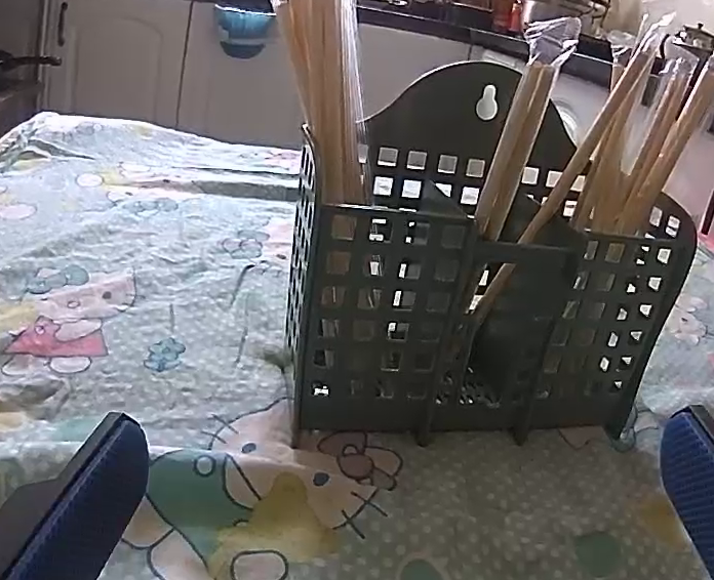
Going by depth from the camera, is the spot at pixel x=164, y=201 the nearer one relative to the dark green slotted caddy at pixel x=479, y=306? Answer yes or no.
no

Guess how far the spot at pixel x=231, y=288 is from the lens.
37.9 cm

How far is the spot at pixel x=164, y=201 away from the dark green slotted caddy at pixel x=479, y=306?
31.8 cm

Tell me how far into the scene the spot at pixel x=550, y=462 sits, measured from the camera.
27.8 cm

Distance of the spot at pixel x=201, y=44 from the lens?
164.4 cm

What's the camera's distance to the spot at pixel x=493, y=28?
201.0 cm

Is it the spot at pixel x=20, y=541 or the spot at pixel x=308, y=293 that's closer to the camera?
the spot at pixel x=20, y=541

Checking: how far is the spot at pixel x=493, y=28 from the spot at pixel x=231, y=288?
193.9 cm

